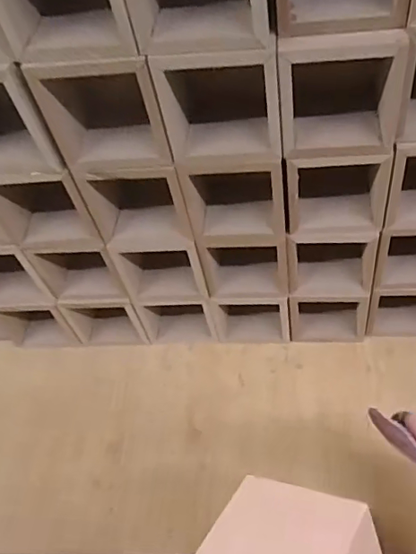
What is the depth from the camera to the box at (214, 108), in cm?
27.9
